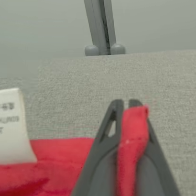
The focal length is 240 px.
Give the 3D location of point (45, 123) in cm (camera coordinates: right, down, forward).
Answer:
(-4.8, 2.4, 22.8)

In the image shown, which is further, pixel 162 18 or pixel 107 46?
pixel 107 46

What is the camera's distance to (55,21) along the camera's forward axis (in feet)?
2.008

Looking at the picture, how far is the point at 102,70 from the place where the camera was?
0.986 ft

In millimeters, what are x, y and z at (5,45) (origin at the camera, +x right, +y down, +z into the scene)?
(-254, -146, 680)

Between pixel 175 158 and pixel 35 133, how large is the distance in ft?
0.406

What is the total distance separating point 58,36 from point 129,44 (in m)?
0.189

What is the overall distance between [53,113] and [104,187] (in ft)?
0.586

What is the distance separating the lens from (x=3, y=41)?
2.208 feet

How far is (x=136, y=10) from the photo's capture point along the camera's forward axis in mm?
563

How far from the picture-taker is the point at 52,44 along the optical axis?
656mm

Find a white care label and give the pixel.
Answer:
(0, 127)

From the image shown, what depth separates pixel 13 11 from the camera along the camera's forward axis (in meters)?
0.612

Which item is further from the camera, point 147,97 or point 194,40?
point 194,40

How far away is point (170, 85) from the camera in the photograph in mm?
243

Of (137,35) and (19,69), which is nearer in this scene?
(19,69)

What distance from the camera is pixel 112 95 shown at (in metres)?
0.244

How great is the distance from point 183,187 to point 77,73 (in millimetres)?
195
